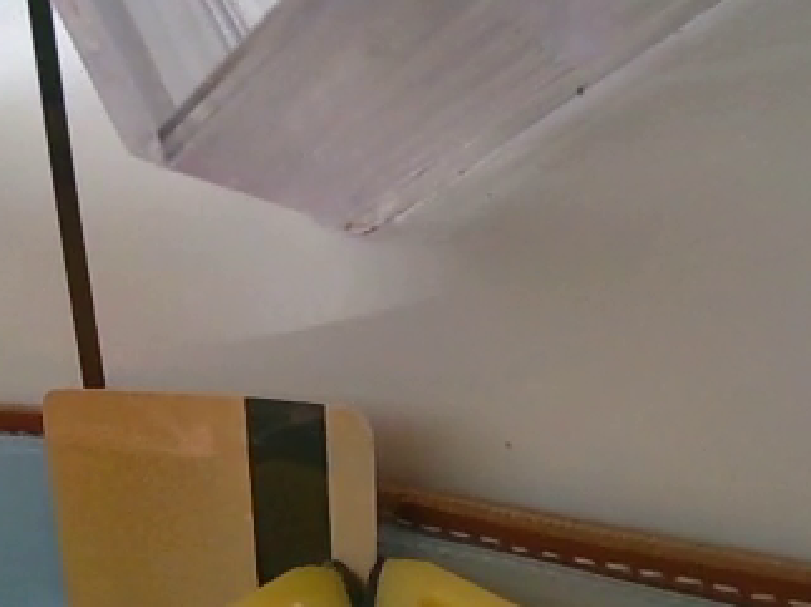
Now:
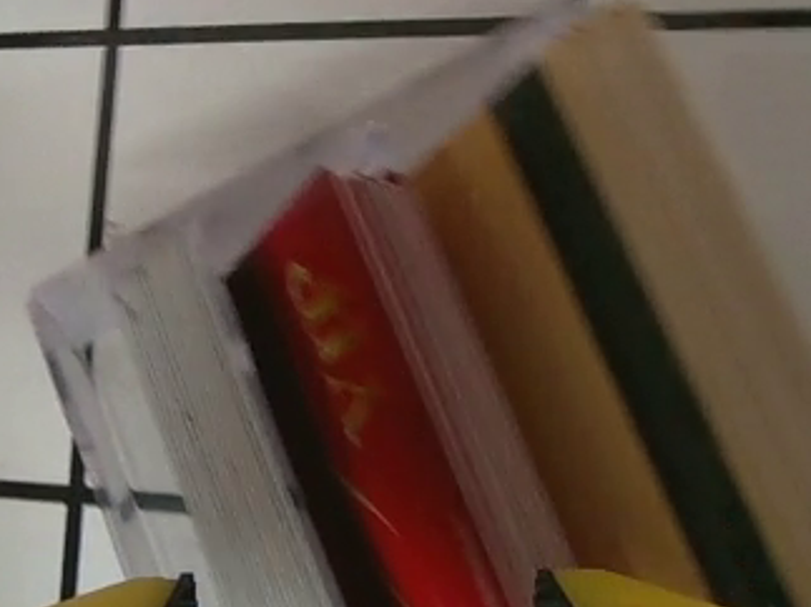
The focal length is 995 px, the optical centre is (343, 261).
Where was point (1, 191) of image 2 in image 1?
out of view
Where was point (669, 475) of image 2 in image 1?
moved
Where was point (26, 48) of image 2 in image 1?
out of view
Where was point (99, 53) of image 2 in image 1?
out of view
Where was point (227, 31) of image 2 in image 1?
out of view
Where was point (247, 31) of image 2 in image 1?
out of view
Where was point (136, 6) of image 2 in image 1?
out of view
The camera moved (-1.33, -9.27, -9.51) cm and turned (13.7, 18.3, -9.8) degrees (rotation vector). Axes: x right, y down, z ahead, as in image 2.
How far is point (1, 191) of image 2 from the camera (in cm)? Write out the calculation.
In image 1: out of view, so can't triangulate
Depth ≈ 22.2 cm
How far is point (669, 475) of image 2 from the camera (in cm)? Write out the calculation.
In image 1: it moved, so can't triangulate
Depth ≈ 12.4 cm
